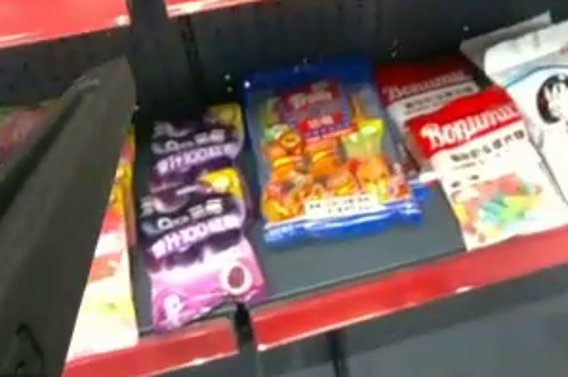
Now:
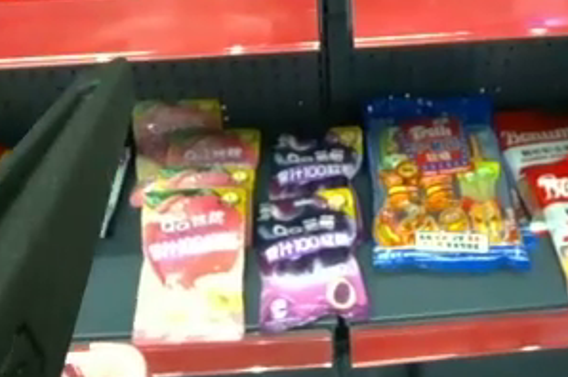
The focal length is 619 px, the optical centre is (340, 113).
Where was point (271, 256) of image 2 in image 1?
[158, 251]
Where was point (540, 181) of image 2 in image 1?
[423, 132]
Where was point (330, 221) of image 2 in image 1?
[217, 205]
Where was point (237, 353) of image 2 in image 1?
[136, 358]
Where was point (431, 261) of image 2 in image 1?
[324, 229]
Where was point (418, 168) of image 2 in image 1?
[301, 136]
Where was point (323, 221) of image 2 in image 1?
[209, 206]
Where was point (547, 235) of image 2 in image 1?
[437, 183]
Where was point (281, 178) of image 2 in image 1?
[160, 168]
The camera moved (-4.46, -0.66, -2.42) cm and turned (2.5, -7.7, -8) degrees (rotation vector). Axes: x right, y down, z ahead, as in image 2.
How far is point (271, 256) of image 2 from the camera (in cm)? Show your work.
Same point in image 1: (158, 251)
Lens distortion: small
Without the rotation = (158, 251) rotated by (-2.5, 7.7, 8) degrees = (225, 254)
Disparity in x = 225 - 271 = -46 px
Pixels from centre = 225 - 340 = -115 px
Depth = (focal length * move right - pixels from centre * move ahead) / disparity = (619 * (-4.46) - (-115) * (-2.42)) / (-46) = (-2760.74 - 278.3) / (-46) = -3039.04 / (-46) = 66.1 cm
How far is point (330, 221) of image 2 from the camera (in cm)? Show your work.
Same point in image 1: (217, 205)
Lens distortion: small
Without the rotation = (217, 205) rotated by (-2.5, 7.7, 8) degrees = (288, 219)
Disparity in x = 288 - 330 = -42 px
Pixels from centre = 288 - 340 = -52 px
Depth = (focal length * move right - pixels from centre * move ahead) / disparity = (619 * (-4.46) - (-52) * (-2.42)) / (-42) = (-2760.74 - 125.84) / (-42) = -2886.58 / (-42) = 68.7 cm
